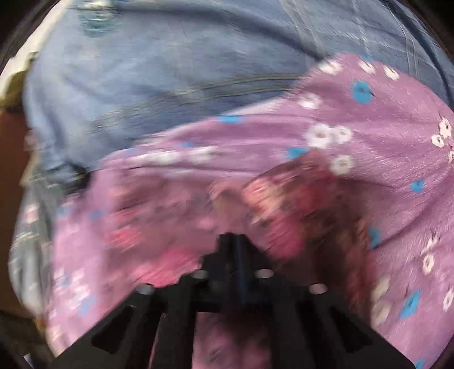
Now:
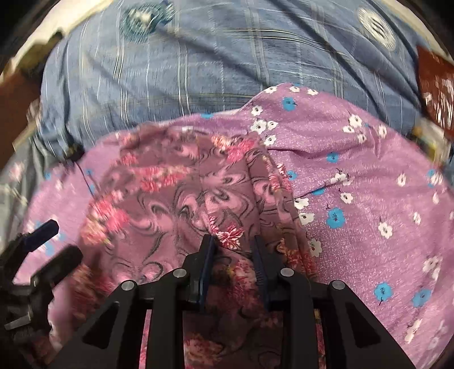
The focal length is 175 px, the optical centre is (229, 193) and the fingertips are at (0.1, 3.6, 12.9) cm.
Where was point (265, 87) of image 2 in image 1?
[316, 60]
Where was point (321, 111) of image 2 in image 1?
[409, 110]
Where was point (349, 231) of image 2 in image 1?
[418, 314]
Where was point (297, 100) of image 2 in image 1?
[374, 87]
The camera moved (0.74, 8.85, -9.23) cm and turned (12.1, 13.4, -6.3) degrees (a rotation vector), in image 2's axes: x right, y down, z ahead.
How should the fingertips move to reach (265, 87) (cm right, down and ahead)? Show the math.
In image 1: (316, 60)
Lens distortion: too large to triangulate
Estimated depth ~ 26.0 cm
Right of the camera ~ 6.3 cm
Down from the camera ~ -18.5 cm
From the fingertips = (right, down, depth) - fingertips = (6.3, -18.5, 26.0) - (0.1, 3.6, 12.9) = (6.2, -22.1, 13.1) cm
If I closed now, would that point be between the fingertips? no
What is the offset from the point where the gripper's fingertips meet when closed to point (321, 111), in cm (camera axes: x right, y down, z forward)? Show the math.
In image 1: (409, 110)
Lens distortion: large, but it mostly cancels out here
With the camera's turn undone = (409, 110) rotated by (-12.1, -13.4, 6.3) degrees = (337, 175)
Shift in y = 175 - 111 = 64 px
Pixels from centre = 175 - 193 = -18 px
Depth = (focal length * move down - pixels from centre * move ahead) / shift = (175 * 8.85 - (-18) * (-9.23)) / 64 = (1548.75 - 166.14) / 64 = 1382.61 / 64 = 21.6 cm
Right of the camera ~ 13.9 cm
Down from the camera ~ -12.3 cm
From the fingertips = (right, down, depth) - fingertips = (13.9, -12.3, 21.6) - (0.1, 3.6, 12.9) = (13.8, -15.9, 8.7) cm
If I closed now, would that point be between the fingertips? no
